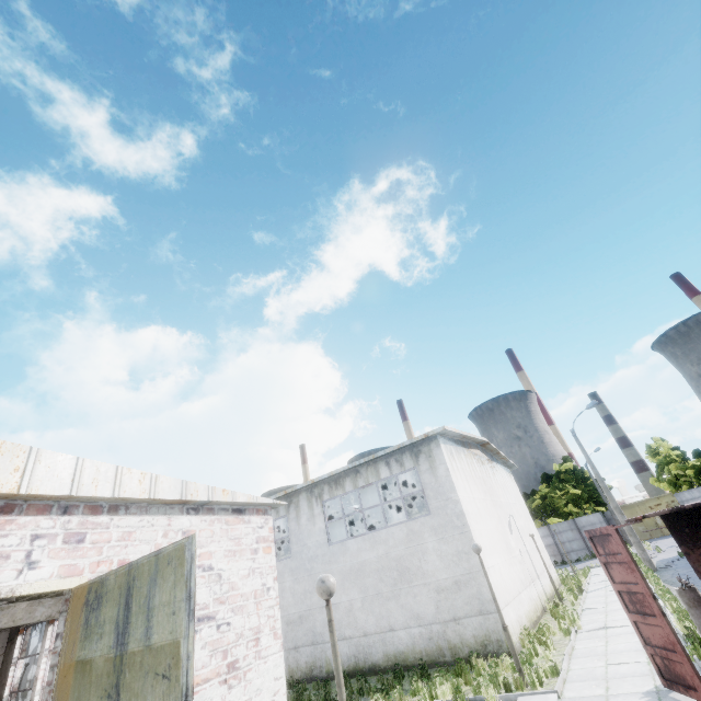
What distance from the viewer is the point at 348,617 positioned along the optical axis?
50.5 ft

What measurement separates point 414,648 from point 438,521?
468 centimetres

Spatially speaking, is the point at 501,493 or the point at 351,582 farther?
the point at 501,493

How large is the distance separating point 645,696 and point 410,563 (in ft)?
27.5

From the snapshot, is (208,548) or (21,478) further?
(208,548)

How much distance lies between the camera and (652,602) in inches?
284

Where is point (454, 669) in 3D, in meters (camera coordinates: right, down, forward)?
(3.40, 10.49, 11.52)

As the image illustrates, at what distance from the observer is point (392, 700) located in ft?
35.8

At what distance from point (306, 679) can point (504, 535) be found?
11.3m

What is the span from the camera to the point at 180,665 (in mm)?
2762

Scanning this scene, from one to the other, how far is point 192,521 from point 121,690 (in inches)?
118

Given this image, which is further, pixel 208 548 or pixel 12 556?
pixel 208 548

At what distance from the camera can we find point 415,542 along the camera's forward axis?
15.0 m

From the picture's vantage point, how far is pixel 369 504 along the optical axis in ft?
79.9

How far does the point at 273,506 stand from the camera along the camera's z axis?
7.70 meters

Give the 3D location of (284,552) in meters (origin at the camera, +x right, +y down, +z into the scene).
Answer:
(-7.05, 21.49, 37.28)

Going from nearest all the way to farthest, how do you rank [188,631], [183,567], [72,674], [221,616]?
[188,631] < [183,567] < [72,674] < [221,616]

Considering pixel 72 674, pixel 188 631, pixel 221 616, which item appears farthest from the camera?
pixel 221 616

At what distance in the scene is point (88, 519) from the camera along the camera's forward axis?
4.85m

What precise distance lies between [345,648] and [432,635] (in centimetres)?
412

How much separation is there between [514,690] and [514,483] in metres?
19.7

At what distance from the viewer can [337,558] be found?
16.6m

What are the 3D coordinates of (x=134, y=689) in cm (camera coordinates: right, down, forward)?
(-186, 292, 302)
